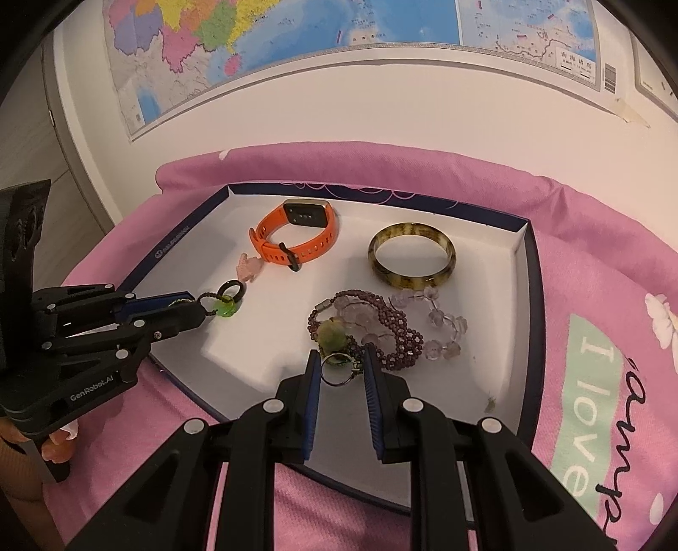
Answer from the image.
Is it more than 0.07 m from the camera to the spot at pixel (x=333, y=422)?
yes
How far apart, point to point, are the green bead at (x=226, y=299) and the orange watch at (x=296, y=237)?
about 0.079 m
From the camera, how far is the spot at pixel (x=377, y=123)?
about 0.227 m
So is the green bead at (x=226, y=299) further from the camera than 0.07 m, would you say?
yes
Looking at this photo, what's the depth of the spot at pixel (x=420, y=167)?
about 0.221 m
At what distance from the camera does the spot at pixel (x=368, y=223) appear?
about 0.206 m
